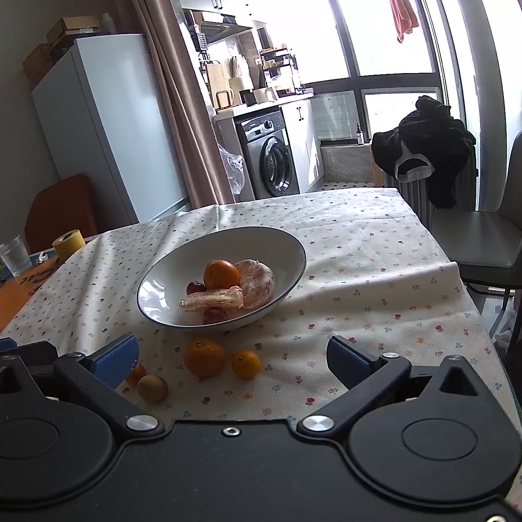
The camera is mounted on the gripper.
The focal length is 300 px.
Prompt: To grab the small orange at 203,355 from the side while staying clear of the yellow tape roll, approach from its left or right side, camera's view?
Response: right

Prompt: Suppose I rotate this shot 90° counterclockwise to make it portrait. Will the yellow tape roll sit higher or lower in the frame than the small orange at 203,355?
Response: lower

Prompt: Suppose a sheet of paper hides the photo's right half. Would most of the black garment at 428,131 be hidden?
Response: yes

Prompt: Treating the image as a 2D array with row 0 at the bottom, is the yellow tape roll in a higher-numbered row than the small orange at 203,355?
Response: yes

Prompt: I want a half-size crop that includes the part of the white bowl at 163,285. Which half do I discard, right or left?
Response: right

